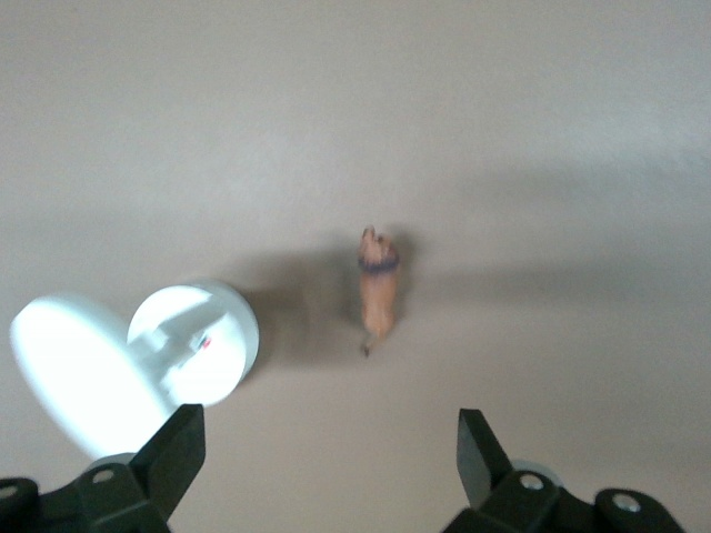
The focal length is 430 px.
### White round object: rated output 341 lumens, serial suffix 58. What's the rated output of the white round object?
341 lumens

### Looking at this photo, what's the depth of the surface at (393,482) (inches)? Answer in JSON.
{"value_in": 18}

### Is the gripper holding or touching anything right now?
It doesn't look to be holding anything; the jaws are open with nothing between them.

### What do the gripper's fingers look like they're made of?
Black plastic or metal

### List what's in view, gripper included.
Small toy animal, white lamp-like object, black gripper fingers, plain pale surface

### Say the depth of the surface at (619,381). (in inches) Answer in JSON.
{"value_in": 16}

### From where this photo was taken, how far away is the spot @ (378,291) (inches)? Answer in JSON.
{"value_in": 14}

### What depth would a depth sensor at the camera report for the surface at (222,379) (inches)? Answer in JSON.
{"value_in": 16}

